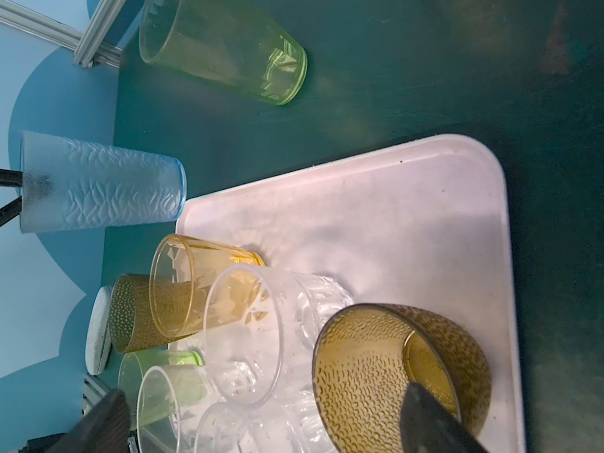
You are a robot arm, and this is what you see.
Input: Hand frame: the tall green tumbler's up/down offset from the tool axis?
Output: Up 8.8 cm
Input: what sideways move puts the gripper in line with the tall green tumbler?
Output: Left 3.4 cm
Input: If the gripper moves 10 cm in the direction it points, is it still short of the tall green tumbler, or not? Write 1 for yes and 0 for no.
Output: 1
